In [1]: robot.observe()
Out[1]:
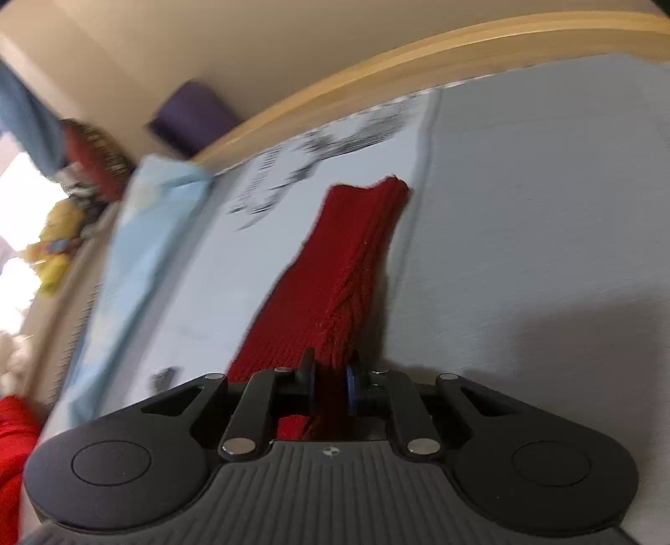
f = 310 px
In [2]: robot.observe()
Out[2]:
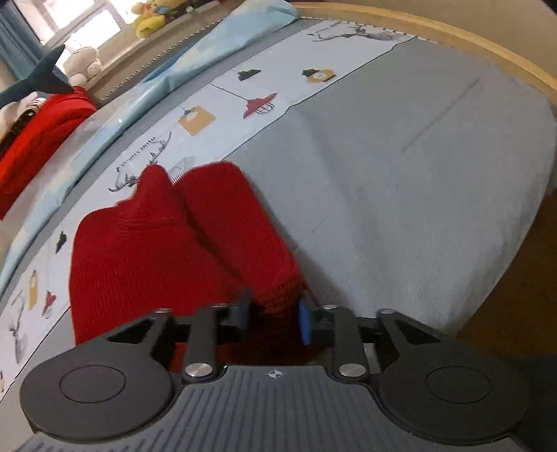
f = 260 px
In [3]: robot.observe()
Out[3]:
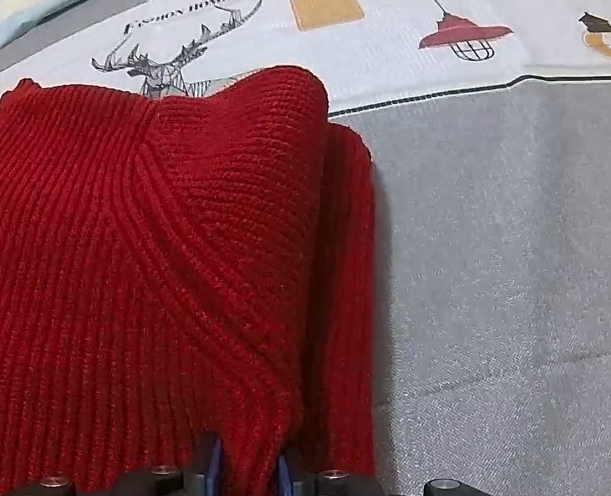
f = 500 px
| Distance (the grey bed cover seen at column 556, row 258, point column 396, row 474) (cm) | 13.6 |
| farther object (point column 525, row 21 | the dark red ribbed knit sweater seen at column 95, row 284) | point column 525, row 21 |
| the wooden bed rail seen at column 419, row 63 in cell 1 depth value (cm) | 25.9 |
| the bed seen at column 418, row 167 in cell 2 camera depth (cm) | 26.6 |
